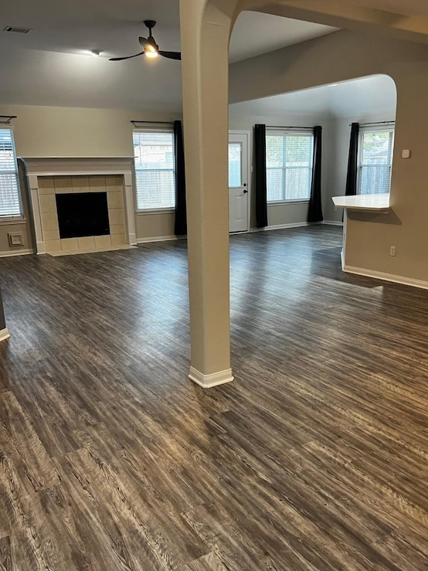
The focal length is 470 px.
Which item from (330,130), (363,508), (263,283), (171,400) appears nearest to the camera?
(363,508)

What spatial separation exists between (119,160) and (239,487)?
24.8ft

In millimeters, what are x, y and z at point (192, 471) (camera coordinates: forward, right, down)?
(2321, -106, 927)

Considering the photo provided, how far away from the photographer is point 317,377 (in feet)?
10.9

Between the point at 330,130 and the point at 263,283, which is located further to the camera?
the point at 330,130

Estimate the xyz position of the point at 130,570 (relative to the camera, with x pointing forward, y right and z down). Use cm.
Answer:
(174, -31, 107)

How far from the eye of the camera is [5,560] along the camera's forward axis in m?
1.81

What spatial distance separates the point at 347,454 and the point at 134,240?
7411 millimetres

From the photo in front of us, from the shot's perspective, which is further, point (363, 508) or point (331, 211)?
point (331, 211)

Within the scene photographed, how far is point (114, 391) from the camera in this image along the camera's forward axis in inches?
127

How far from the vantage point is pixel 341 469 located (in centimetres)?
231

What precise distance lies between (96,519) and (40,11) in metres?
4.67

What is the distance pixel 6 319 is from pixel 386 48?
503 cm

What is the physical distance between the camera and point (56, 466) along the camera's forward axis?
94.4 inches

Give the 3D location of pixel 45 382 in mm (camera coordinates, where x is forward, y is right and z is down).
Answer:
(3371, -1203, 695)

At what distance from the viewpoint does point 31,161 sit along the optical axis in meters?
7.98

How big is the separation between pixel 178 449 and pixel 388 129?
30.6 ft

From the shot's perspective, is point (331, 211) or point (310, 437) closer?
point (310, 437)

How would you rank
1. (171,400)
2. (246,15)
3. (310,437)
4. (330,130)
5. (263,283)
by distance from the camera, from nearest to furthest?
1. (310,437)
2. (171,400)
3. (246,15)
4. (263,283)
5. (330,130)

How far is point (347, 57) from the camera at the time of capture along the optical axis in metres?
5.60

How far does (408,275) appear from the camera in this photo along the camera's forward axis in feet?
18.9

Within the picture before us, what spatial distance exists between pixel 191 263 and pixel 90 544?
180cm

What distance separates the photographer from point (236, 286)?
5.88 m
